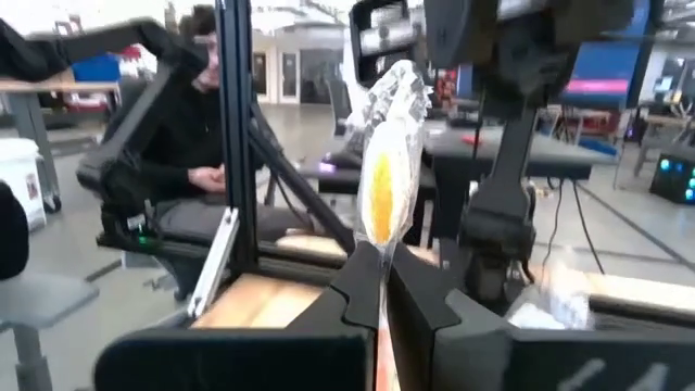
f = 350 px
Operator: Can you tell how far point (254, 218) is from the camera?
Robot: about 0.53 meters
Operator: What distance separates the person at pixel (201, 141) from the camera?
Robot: about 1.24 meters
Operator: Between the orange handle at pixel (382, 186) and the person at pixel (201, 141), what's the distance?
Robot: about 1.26 meters
